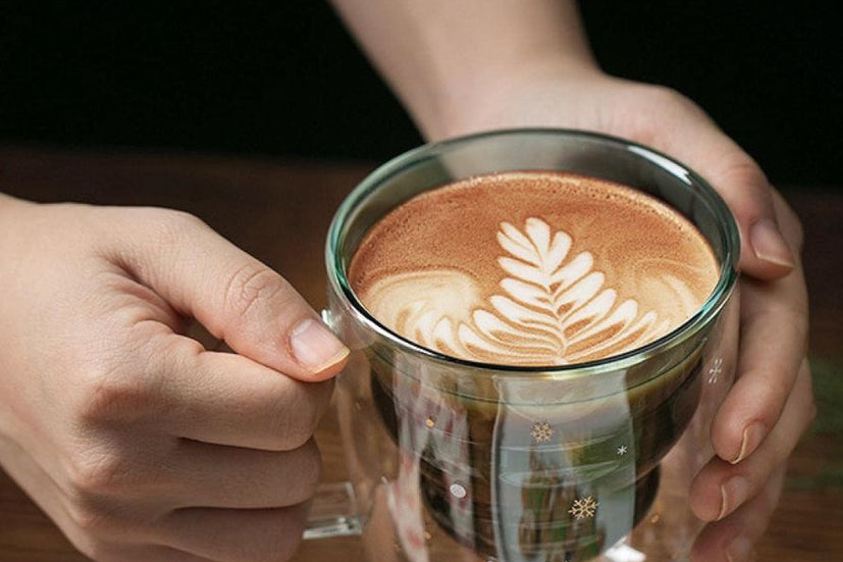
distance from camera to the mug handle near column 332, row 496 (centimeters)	47
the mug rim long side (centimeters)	9
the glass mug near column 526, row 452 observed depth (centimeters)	41
